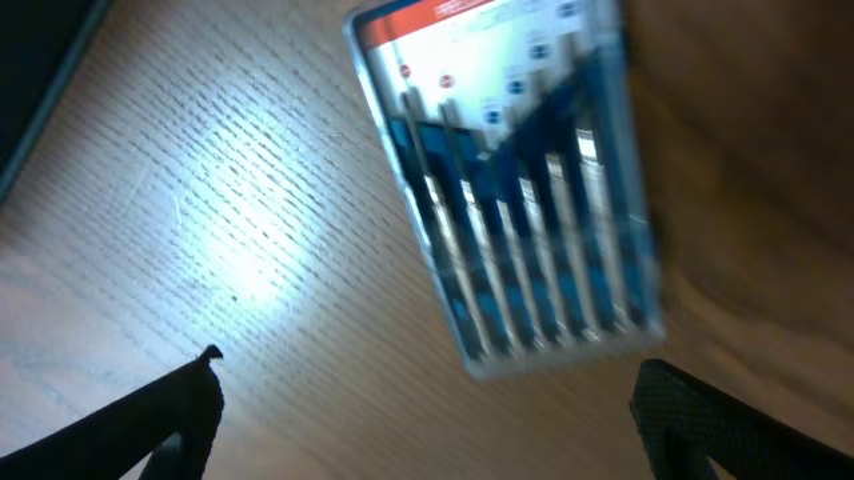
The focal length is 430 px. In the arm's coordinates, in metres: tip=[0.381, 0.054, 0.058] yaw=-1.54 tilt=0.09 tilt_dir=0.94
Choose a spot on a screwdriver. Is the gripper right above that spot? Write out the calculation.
Screwdriver: at (437, 199)
Going straight down, the gripper lands at: (437, 261)
Error right in the picture ≈ 0.000 m
Error up in the picture ≈ 0.024 m
Picture right, in the arm's axes = (cos(yaw), sin(yaw)) = (cos(-1.54), sin(-1.54)) = (0.031, -1.000)
Picture up, in the arm's axes = (-sin(yaw), cos(yaw)) = (1.000, 0.031)
Move = error right × picture right + error up × picture up = 0.000 × (0.031, -1.000) + 0.024 × (1.000, 0.031) = (0.024, 0.001) m
Goal = tip + move = (0.381, 0.054) + (0.024, 0.001) = (0.405, 0.055) m
Distance to move = √(0.024² + 0.001²) = 0.024 m
Lined up (within 0.02 m)? 0.024 ≥ 0.02, so no
